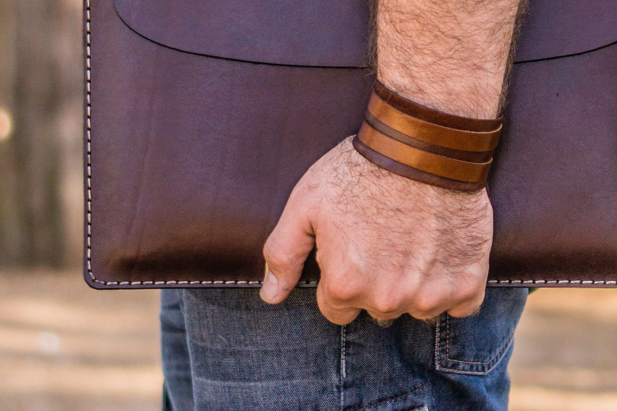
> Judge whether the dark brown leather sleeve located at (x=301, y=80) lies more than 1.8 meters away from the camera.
no
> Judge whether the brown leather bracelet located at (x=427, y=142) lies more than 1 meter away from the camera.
no
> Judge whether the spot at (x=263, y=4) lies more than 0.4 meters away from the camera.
yes
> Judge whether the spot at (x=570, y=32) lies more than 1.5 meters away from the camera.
no
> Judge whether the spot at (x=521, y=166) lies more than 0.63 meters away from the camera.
yes
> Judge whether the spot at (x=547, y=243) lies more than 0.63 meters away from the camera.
yes
